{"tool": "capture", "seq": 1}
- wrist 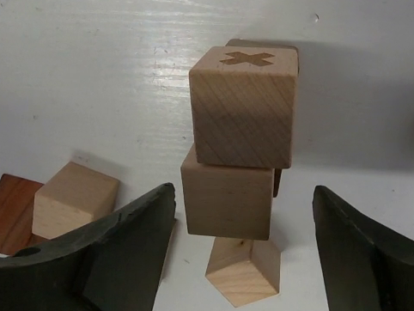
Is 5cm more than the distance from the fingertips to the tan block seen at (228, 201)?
Yes

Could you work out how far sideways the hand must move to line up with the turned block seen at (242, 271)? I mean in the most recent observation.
About 0.1cm left, I think.

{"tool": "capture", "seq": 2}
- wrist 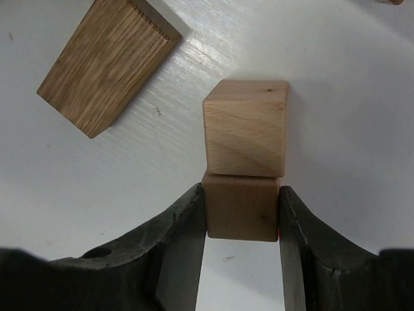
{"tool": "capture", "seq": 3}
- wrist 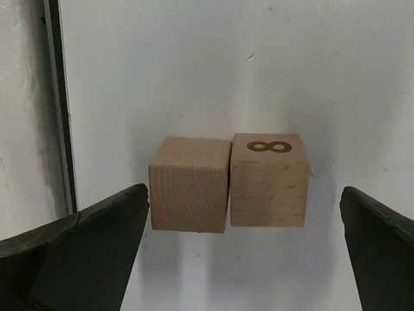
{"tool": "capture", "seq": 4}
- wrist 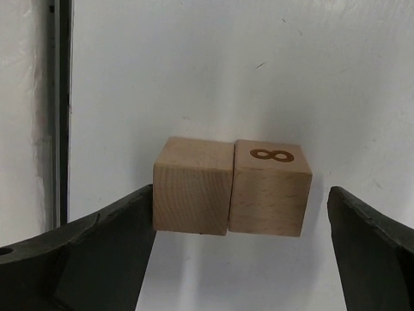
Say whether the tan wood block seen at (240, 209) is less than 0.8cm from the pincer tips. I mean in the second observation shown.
No

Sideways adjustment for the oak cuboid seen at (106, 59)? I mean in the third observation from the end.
Roughly 5.3cm left.

